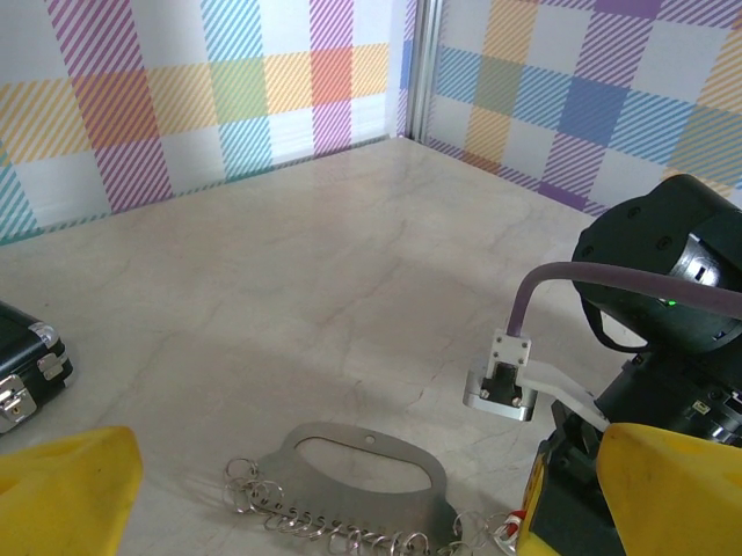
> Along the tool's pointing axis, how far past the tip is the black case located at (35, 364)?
205 millimetres.
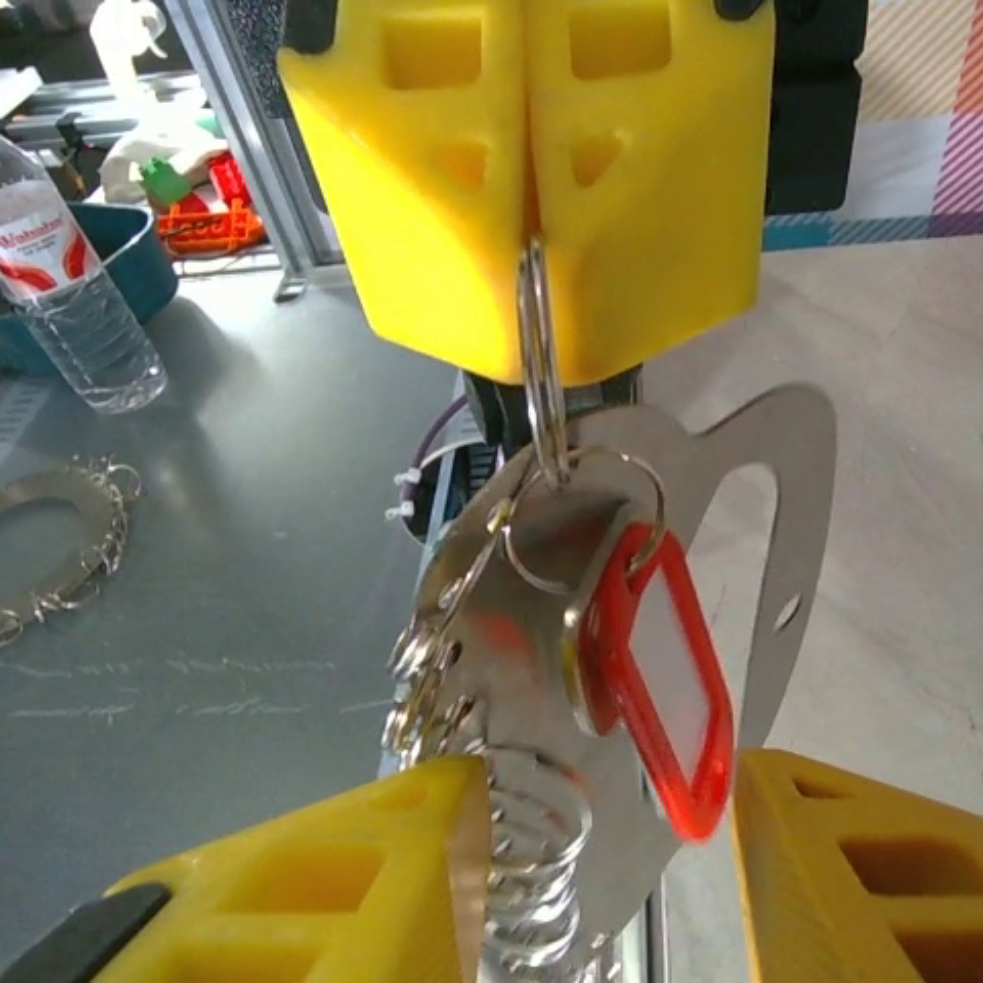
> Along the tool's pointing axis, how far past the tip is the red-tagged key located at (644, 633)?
30 millimetres.
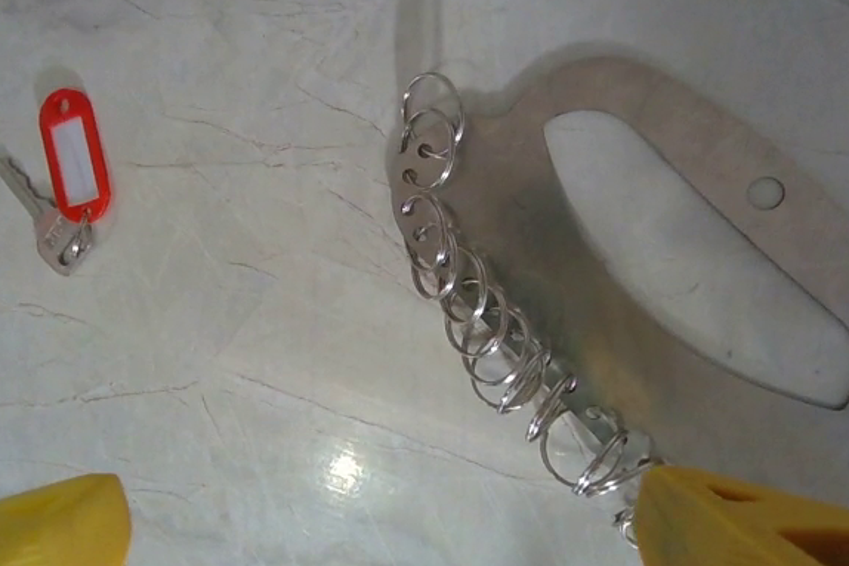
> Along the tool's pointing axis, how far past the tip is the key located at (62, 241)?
132 millimetres.
